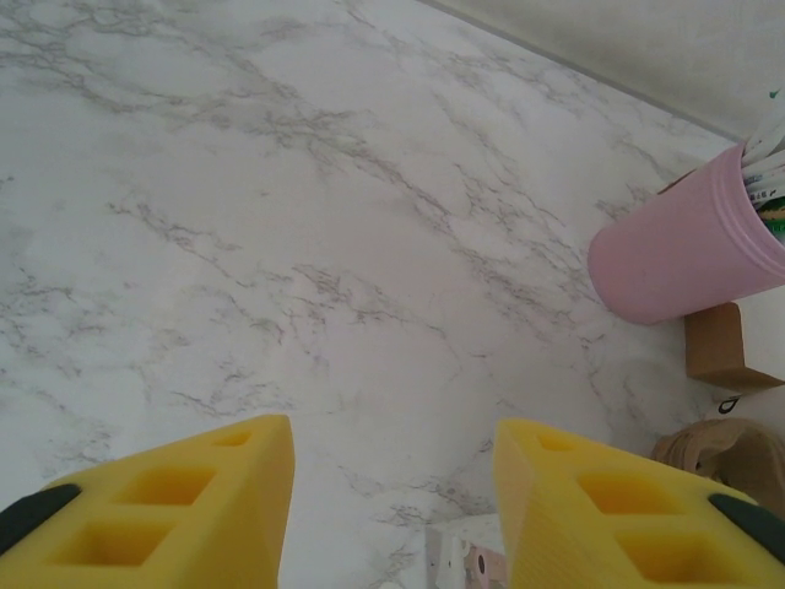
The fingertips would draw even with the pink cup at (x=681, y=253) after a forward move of 27.0 cm.
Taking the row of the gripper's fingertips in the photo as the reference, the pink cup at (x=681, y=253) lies above it.
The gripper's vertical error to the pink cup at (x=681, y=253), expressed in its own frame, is 7.9 cm down.
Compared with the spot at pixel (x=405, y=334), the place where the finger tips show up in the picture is lower.
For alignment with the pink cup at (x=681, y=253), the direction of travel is right.
